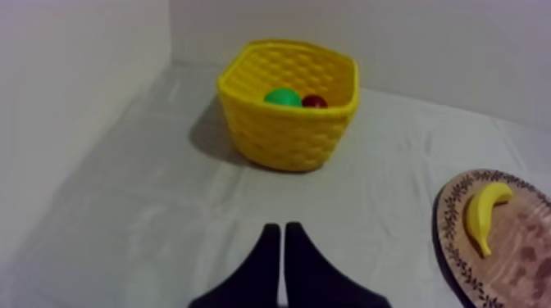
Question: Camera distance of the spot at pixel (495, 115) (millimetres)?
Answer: Depth: 636 millimetres.

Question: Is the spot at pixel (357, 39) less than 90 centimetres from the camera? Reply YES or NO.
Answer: YES.

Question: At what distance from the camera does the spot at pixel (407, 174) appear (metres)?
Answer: 0.446 metres or so.

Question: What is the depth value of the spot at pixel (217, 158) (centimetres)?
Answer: About 46.8 centimetres.

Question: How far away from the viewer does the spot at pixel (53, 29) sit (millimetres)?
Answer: Somewhere near 332 millimetres.

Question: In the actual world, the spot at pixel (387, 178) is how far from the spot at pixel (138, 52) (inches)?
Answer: Estimated: 20.4 inches.

